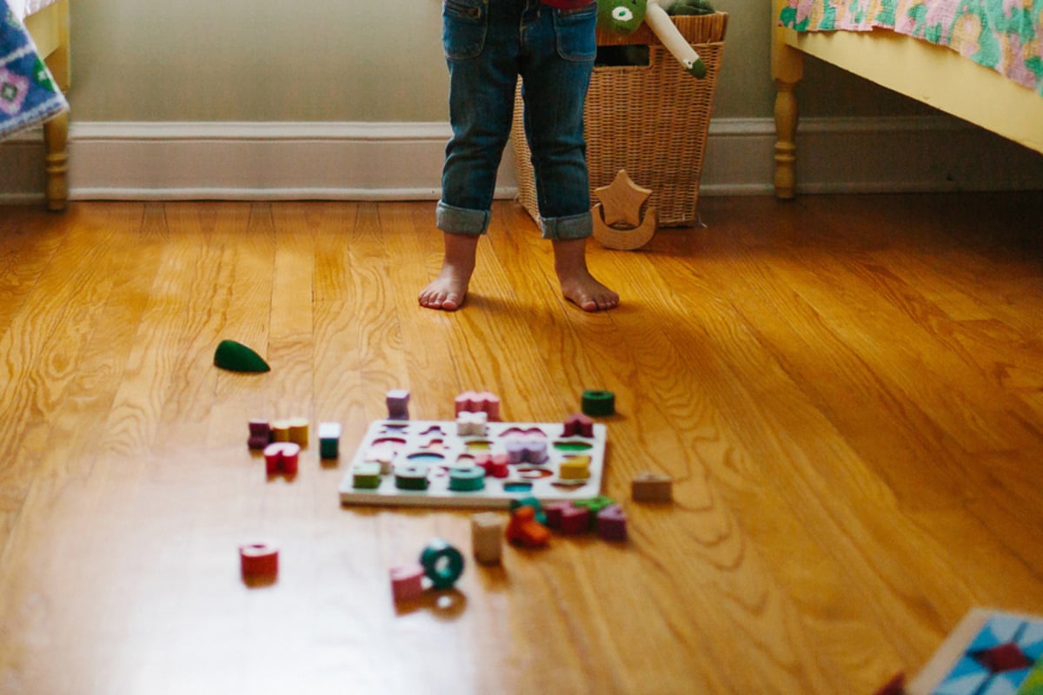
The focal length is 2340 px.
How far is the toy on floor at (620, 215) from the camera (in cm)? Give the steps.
Edges: (624, 170), (624, 251)
True span ≈ 15.5 cm
Apparent span = 251 − 170 = 81 px
Distance from the camera = focal length × true span / apparent span = 2340 × 15.5 / 81 = 447.8 cm
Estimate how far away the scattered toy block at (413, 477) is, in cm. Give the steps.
Edges: (394, 477), (428, 477)
True span ≈ 4.8 cm
Apparent span = 428 − 394 = 34 px
Distance from the camera = focal length × true span / apparent span = 2340 × 4.8 / 34 = 330.4 cm
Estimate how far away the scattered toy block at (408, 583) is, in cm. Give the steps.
Edges: (406, 565), (406, 602)
True span ≈ 4.9 cm
Apparent span = 602 − 565 = 37 px
Distance from the camera = focal length × true span / apparent span = 2340 × 4.9 / 37 = 309.9 cm
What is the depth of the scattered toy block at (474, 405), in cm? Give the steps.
Edges: (454, 405), (499, 406)
True span ≈ 6.8 cm
Apparent span = √((499 − 454)² + (406 − 405)²) = 45 px
Distance from the camera = focal length × true span / apparent span = 2340 × 6.8 / 45 = 353.6 cm
